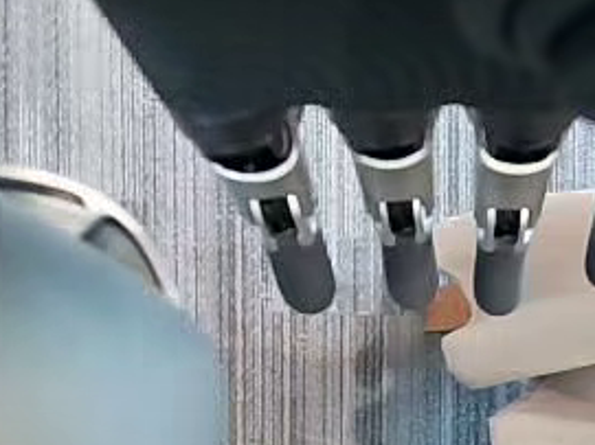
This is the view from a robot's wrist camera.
Prompt: Say which is nearer to the lens: the spot at pixel <282, 60> or the spot at pixel <506, 158>.
Response: Should be the spot at pixel <282, 60>.

Prompt: Looking at this photo, what's the depth of the spot at pixel <354, 1>? Measure in cm.
Response: It's roughly 7.6 cm from the lens.

Prompt: Based on this photo, what's the distance between the spot at pixel <181, 84> and the spot at pixel <539, 137>? Measure in cm.
Response: It comes to 6.3 cm.

Prompt: Measure how much further back the spot at pixel <66, 49> is relative to the spot at pixel <539, 137>. Measure in cm.
Response: 50.1 cm more distance.

Prompt: What is the distance between the camera and the spot at pixel <369, 402>? Measure in cm.
Response: About 62.1 cm from the camera.

Prompt: Depth estimate for the spot at pixel <181, 84>, please. Measure in cm.
Response: Roughly 9.9 cm from the viewpoint.

